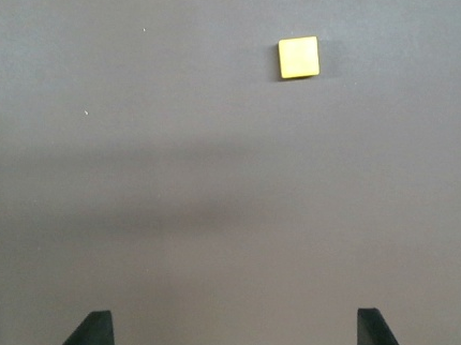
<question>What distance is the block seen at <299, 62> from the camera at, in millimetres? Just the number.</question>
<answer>559</answer>
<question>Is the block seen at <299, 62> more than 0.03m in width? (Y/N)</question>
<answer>Y</answer>
